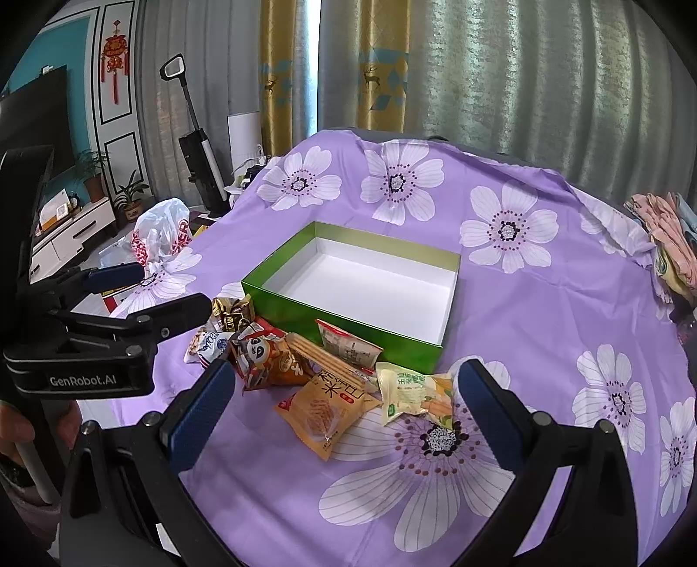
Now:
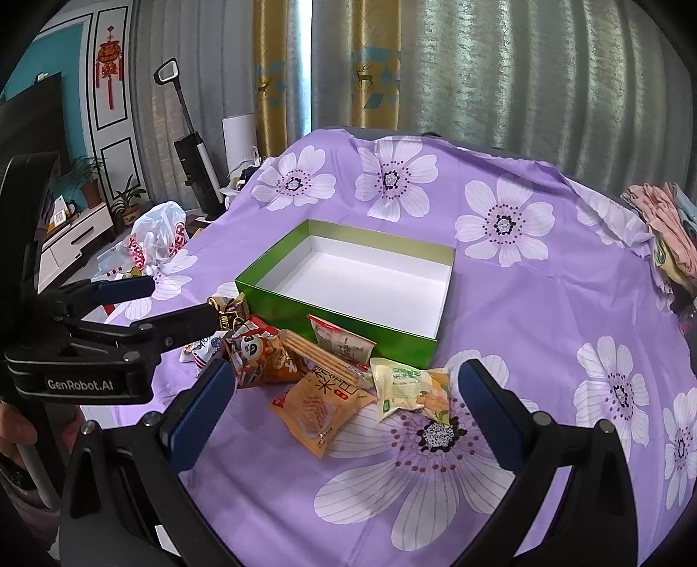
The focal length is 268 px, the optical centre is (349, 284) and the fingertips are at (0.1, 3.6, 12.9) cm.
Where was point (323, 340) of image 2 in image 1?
[329, 344]
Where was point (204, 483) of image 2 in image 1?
[205, 483]
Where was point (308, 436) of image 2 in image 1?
[314, 439]
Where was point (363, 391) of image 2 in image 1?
[368, 395]
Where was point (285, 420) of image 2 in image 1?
[291, 422]
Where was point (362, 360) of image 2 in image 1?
[367, 364]
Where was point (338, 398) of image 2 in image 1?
[344, 402]
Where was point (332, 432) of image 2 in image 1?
[337, 435]
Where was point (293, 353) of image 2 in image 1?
[299, 356]
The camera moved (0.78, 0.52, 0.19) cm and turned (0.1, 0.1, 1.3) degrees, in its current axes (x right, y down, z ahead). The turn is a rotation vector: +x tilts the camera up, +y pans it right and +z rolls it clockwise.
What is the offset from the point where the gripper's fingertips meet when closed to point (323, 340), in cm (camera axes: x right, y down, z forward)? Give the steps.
In image 1: (329, 344)
Lens distortion: small
With the camera's turn undone = (329, 344) rotated by (-0.1, -0.1, -1.3) degrees = (330, 345)
Disparity in x = 330 − 323 = 7 px, too small to triangulate
Depth by eye ≈ 28.1 cm
Right of the camera ≈ -2.9 cm
Down from the camera ≈ 6.0 cm
Offset = (right, down, depth) − fingertips = (-2.9, 6.0, 28.1) − (0.1, 3.6, 12.9) = (-3.0, 2.4, 15.2) cm
If I closed now, would that point be between the fingertips? no
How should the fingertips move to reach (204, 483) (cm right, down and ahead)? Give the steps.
In image 1: (205, 483)
Lens distortion: too large to triangulate
Depth by eye ≈ 18.1 cm
Right of the camera ≈ -14.4 cm
Down from the camera ≈ 19.7 cm
Offset = (right, down, depth) − fingertips = (-14.4, 19.7, 18.1) − (0.1, 3.6, 12.9) = (-14.5, 16.1, 5.2) cm
If I closed now, would that point be between the fingertips? no
